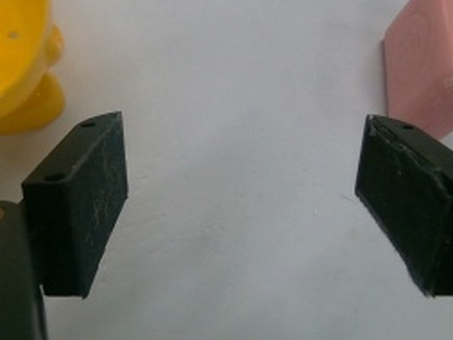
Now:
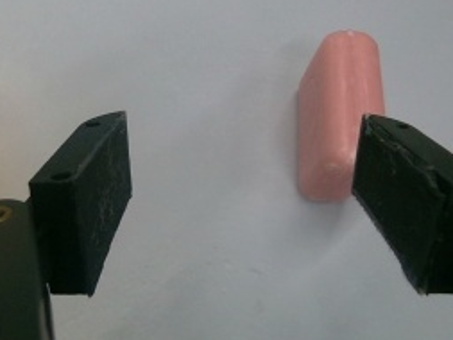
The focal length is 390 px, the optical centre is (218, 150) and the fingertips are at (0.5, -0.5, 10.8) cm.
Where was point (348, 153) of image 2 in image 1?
out of view
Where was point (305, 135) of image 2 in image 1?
[400, 71]
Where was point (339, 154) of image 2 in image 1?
out of view
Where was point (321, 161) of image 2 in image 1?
[437, 79]
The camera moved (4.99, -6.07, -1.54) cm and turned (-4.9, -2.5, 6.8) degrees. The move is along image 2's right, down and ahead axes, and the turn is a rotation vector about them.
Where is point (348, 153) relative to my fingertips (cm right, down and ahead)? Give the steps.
Same point in image 1: out of view, so can't triangulate
Depth: about 16.6 cm
Right of the camera = (x - centre x) * depth / focal length = (348 - 218) * 16.6 / 390 = 5.5 cm
Down from the camera = (y - centre y) * depth / focal length = (153 - 150) * 16.6 / 390 = 0.1 cm
From the fingertips = (right, down, depth) - fingertips = (5.5, 0.1, 16.6) - (0.5, -0.5, 10.8) = (5.0, 0.6, 5.8) cm
Between the fingers? no
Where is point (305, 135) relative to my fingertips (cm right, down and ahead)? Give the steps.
Same point in image 1: (400, 71)
Lens distortion: small
Without the rotation = (400, 71) rotated by (4.9, 2.5, -6.8) degrees = (413, 10)
Shift in y = 10 - 135 = -125 px
Pixels from centre = 10 - 150 = -140 px
Depth = (focal length * move down - pixels from centre * move ahead) / shift = (390 * (-6.07) - (-140) * (-1.54)) / (-125) = (-2367.3 - 215.6) / (-125) = -2582.9 / (-125) = 20.7 cm
Right of the camera = (x - centre x) * depth / focal length = (305 - 218) * 20.7 / 390 = 4.6 cm
Down from the camera = (y - centre y) * depth / focal length = (135 - 150) * 20.7 / 390 = -0.8 cm
From the fingertips = (right, down, depth) - fingertips = (4.6, -0.8, 20.7) - (0.5, -0.5, 10.8) = (4.1, -0.3, 9.9) cm
Between the fingers? no
